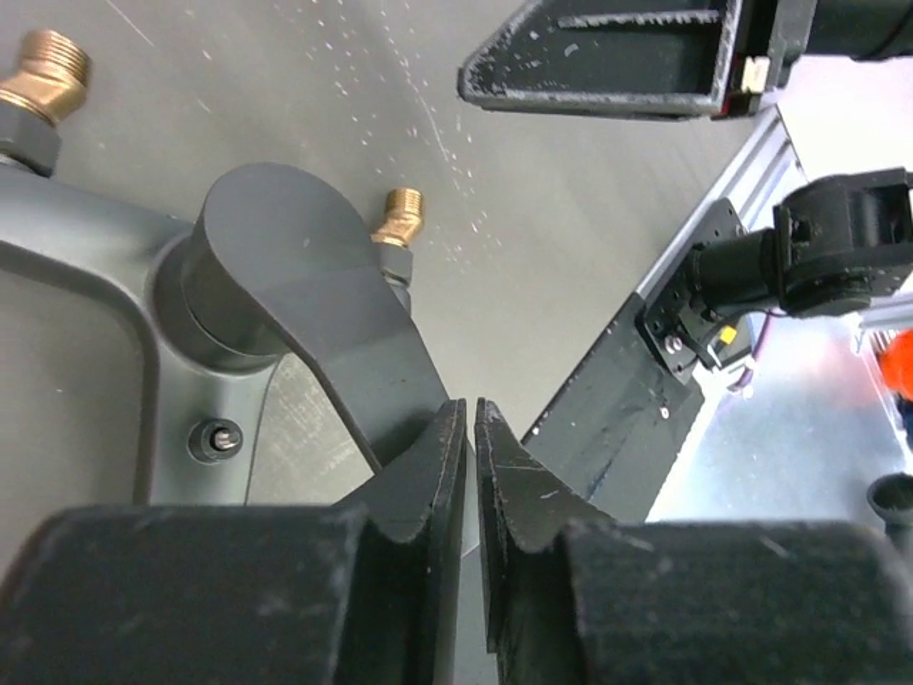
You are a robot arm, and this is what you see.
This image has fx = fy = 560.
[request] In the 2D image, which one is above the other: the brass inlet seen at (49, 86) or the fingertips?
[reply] The brass inlet seen at (49, 86).
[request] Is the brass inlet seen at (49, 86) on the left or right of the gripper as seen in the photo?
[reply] Left.
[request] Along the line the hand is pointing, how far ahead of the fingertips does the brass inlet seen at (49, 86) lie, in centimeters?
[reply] Approx. 10.4 centimeters.
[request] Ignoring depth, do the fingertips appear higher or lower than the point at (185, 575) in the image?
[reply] Higher.
